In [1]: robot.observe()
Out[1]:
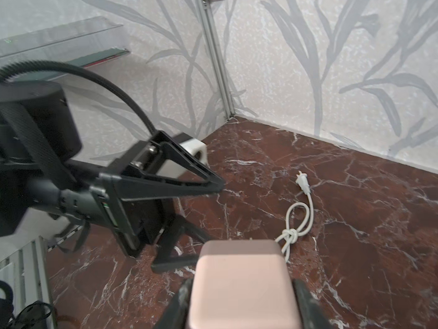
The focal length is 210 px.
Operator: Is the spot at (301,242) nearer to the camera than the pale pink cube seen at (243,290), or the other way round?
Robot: the pale pink cube seen at (243,290)
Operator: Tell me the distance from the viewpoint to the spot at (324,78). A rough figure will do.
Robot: 54cm
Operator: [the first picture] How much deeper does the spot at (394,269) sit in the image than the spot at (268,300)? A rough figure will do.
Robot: 24cm
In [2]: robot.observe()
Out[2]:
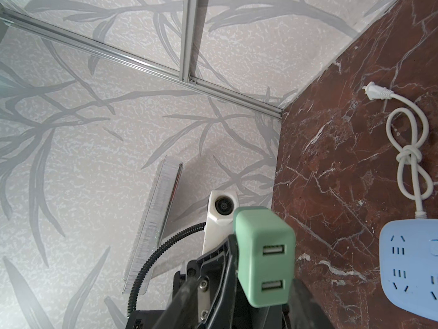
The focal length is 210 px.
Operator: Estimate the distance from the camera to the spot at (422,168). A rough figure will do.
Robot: 26cm
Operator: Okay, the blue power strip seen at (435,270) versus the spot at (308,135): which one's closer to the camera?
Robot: the blue power strip seen at (435,270)
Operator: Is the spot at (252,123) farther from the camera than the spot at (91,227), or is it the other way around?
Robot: the spot at (252,123)
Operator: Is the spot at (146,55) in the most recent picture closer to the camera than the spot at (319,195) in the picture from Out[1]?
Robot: no
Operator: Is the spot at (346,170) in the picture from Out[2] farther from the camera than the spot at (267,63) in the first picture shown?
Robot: no
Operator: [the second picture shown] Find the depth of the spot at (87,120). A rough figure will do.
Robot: 73cm
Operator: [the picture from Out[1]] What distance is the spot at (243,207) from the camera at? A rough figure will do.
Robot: 50cm
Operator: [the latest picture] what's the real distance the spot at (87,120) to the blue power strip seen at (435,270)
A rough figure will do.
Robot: 87cm
